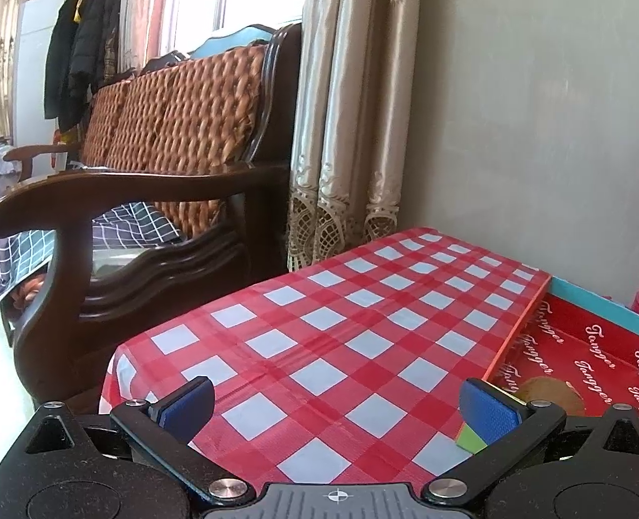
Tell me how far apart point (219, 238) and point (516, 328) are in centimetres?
62.3

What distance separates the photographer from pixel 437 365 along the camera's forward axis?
0.291 meters

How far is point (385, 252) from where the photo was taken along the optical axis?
0.515m

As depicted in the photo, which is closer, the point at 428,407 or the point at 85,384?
the point at 428,407

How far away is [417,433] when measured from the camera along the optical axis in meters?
0.222

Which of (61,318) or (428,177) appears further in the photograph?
(428,177)

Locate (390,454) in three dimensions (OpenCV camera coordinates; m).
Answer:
(0.043, 0.119, 0.205)

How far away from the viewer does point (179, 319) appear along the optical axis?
0.320m

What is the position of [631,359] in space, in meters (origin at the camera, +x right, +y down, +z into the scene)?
(0.334, 0.100, 0.288)

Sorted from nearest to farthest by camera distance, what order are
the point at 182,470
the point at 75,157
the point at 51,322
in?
1. the point at 182,470
2. the point at 51,322
3. the point at 75,157

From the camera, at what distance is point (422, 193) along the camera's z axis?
68.2 cm

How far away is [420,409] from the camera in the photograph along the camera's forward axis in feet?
0.796

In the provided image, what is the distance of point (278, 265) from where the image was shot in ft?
2.623

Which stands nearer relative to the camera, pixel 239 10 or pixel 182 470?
pixel 182 470

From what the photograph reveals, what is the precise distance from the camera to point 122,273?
607 millimetres

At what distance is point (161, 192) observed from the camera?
55.5cm

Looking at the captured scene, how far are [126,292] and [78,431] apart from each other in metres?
0.593

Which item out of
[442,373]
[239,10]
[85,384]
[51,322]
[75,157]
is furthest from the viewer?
[75,157]

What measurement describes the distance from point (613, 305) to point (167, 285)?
673 millimetres

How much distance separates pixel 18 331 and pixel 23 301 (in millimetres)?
65

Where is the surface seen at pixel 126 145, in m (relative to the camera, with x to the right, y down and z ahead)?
(-0.702, -0.427, 1.193)

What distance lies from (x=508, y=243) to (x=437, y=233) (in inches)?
5.01

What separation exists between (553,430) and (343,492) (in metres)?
0.055
